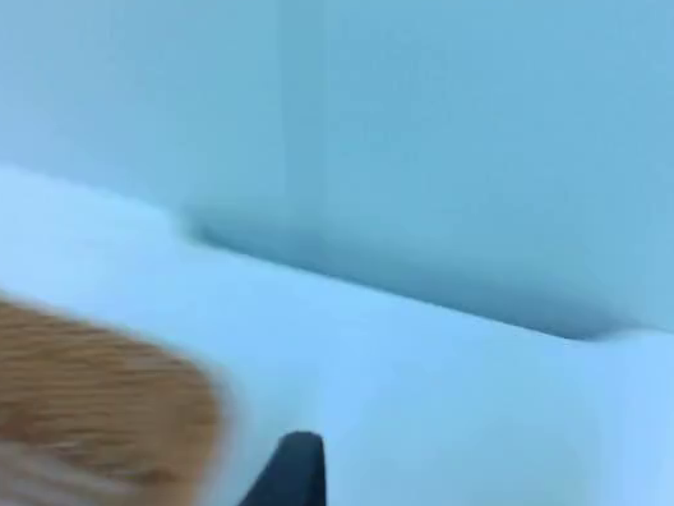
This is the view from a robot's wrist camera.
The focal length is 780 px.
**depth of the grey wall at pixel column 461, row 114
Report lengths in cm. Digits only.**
52.1

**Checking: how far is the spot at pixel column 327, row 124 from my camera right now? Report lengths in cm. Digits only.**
57.3

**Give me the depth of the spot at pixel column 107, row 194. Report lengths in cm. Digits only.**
74.2

